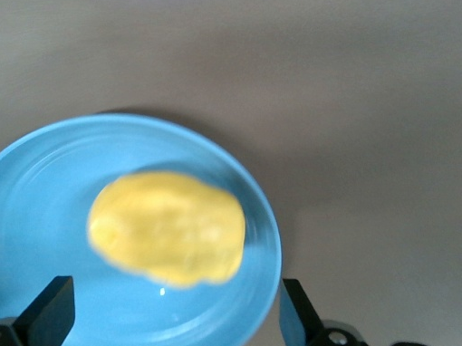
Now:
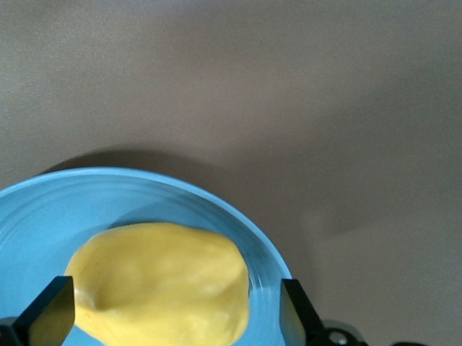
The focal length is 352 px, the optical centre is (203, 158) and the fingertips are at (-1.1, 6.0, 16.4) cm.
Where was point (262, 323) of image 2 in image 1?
[251, 271]
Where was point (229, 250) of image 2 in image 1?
[233, 203]
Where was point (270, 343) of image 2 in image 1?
[254, 286]
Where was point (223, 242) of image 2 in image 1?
[229, 197]
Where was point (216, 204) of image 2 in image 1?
[228, 164]
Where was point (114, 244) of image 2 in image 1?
[140, 183]
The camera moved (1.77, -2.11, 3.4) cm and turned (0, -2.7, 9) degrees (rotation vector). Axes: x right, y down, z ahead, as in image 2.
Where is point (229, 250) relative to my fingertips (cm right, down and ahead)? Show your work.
Match in image 1: (233, 203)
Lens distortion: small
With the camera's turn undone = (233, 203) rotated by (0, 2.7, -9) degrees = (256, 197)
Shift in y = 197 - 250 = -53 px
Pixels from centre = 197 - 158 = 39 px
Depth = (focal length · move down - pixels from centre · move ahead) / shift = (352 · (-2.11) - 39 · 3.4) / (-53) = (-742.72 - 132.6) / (-53) = -875.32 / (-53) = 16.5 cm
Right of the camera = (x - centre x) · depth / focal length = (229 - 203) · 16.5 / 352 = 1.2 cm
Down from the camera = (y - centre y) · depth / focal length = (250 - 158) · 16.5 / 352 = 4.3 cm
From the fingertips = (right, down, depth) - fingertips = (1.2, 4.3, 16.5) - (-1.1, 6.0, 16.4) = (2.3, -1.7, 0.1) cm
If I closed now, would that point be between the fingertips? maybe
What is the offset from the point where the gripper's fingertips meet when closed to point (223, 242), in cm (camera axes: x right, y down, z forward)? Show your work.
Match in image 1: (229, 197)
Lens distortion: small
With the camera's turn undone = (229, 197) rotated by (0, 2.7, -9) degrees = (252, 191)
Shift in y = 191 - 242 = -51 px
Pixels from centre = 191 - 158 = 33 px
Depth = (focal length · move down - pixels from centre · move ahead) / shift = (352 · (-2.11) - 33 · 3.4) / (-51) = (-742.72 - 112.2) / (-51) = -854.92 / (-51) = 16.8 cm
Right of the camera = (x - centre x) · depth / focal length = (223 - 203) · 16.8 / 352 = 1.0 cm
Down from the camera = (y - centre y) · depth / focal length = (242 - 158) · 16.8 / 352 = 4.0 cm
From the fingertips = (right, down, depth) - fingertips = (1.0, 4.0, 16.8) - (-1.1, 6.0, 16.4) = (2.1, -2.0, 0.4) cm
If I closed now, would that point be between the fingertips? no
